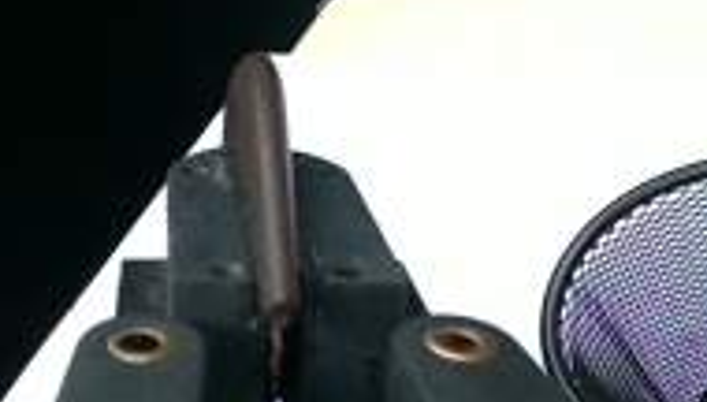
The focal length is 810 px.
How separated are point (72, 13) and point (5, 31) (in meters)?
0.121

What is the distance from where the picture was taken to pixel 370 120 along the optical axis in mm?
503

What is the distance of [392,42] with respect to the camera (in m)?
0.581

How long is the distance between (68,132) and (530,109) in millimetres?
991

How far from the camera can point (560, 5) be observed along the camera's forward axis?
0.507 m

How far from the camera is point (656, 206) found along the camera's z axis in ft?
0.794

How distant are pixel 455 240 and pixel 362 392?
12.86 inches

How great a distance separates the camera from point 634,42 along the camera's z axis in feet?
1.492

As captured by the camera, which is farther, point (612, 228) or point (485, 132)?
point (485, 132)

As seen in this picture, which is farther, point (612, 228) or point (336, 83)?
point (336, 83)

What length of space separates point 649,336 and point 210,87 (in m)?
1.276

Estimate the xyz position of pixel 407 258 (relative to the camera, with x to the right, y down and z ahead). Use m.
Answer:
(0.024, 0.028, 0.415)

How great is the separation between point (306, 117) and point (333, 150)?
49 millimetres

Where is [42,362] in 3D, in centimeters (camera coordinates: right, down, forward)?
(-21.0, 11.1, 52.6)

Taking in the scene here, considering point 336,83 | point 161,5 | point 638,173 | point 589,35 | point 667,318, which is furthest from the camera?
point 161,5

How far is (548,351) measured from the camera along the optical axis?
224 millimetres

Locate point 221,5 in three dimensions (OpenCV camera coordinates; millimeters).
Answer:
(-243, -360, 1464)

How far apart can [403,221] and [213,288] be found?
35.6cm

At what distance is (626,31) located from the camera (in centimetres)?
46.4

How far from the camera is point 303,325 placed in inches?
3.23

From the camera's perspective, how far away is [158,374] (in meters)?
0.065

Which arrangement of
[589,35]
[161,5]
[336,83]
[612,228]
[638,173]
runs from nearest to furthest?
[612,228] < [638,173] < [589,35] < [336,83] < [161,5]

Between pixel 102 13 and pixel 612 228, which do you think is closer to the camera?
pixel 612 228
